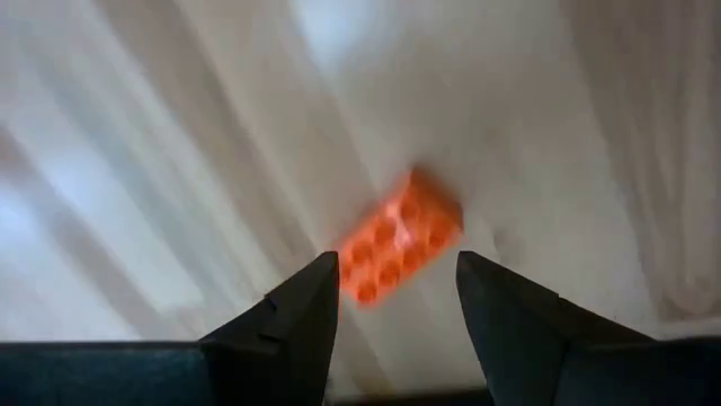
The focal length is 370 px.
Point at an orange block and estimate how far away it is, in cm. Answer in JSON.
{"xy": [401, 236], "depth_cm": 16.4}
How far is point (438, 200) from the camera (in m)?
0.165
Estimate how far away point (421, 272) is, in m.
0.192
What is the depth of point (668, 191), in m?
0.149
